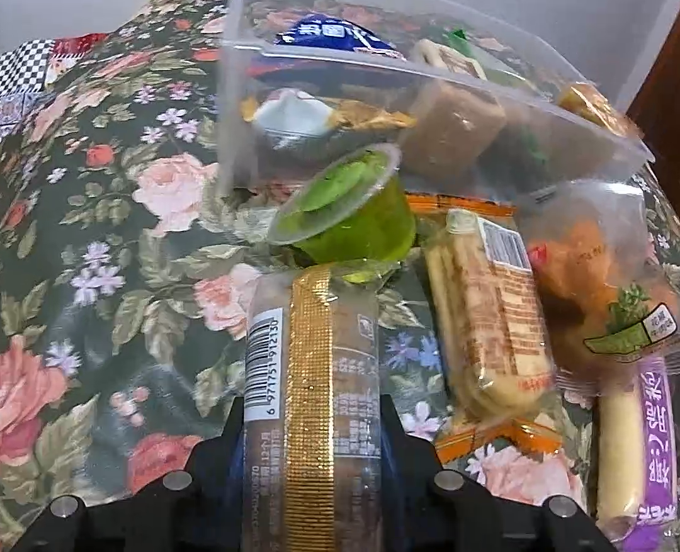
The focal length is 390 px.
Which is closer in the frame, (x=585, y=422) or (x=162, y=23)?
(x=585, y=422)

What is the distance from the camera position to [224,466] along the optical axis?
3.16 inches

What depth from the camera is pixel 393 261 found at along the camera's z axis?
0.144 meters

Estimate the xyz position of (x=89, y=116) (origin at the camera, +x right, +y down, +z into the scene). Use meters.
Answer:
(-0.154, -0.104, 0.191)

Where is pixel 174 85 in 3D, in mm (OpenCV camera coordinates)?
(-105, -127, 215)

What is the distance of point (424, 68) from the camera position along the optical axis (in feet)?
0.434

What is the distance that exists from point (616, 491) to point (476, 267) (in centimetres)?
10.5

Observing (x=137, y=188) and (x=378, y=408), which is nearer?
(x=378, y=408)

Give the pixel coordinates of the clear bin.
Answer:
(378, 111)

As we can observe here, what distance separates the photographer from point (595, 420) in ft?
0.441

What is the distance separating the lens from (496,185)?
0.656 feet

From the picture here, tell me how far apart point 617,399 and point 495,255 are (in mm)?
81

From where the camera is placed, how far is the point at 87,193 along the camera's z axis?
155 millimetres

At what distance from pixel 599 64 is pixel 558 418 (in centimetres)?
217.2

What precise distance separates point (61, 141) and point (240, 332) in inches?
6.73

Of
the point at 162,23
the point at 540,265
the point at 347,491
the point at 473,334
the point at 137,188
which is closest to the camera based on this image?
the point at 347,491

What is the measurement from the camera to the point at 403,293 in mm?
154

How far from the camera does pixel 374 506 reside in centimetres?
7.8

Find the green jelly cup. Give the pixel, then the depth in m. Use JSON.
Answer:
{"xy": [352, 218], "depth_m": 0.125}
